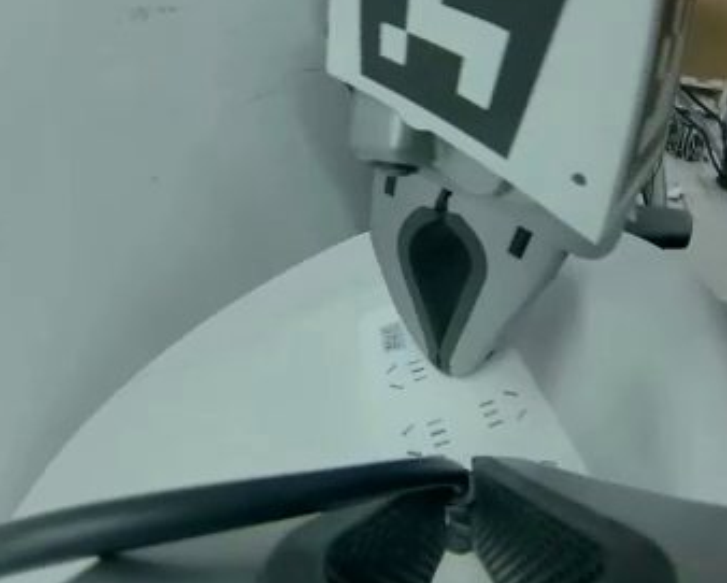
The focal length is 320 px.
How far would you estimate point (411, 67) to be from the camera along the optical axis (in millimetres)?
69

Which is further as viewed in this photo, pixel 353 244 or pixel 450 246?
pixel 353 244

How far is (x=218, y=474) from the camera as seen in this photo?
0.214 metres

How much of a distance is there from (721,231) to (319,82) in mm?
2740

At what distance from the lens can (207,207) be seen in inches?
17.49

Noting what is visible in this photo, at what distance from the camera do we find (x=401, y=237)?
0.158 m

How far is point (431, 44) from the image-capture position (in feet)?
0.199

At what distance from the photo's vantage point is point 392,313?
0.771 ft

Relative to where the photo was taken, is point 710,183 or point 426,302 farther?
point 710,183

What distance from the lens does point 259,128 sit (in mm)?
487

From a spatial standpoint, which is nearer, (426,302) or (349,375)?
(426,302)

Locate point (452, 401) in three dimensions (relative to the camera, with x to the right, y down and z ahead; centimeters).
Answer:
(4.7, 6.1, 16.8)

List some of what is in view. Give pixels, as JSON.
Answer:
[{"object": "cord", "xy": [158, 515]}]

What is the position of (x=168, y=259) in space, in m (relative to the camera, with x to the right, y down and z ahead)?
(-0.249, -0.040, 0.409)

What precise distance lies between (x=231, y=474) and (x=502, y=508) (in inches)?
7.68

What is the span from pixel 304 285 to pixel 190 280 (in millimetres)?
188

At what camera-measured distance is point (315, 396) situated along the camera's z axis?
0.780 feet

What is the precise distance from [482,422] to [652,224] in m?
0.355
